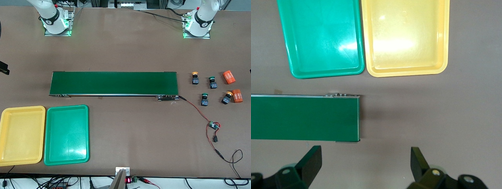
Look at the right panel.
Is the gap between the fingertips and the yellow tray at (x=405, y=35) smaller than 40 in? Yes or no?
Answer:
yes
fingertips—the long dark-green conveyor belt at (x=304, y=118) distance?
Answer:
~40.3 cm
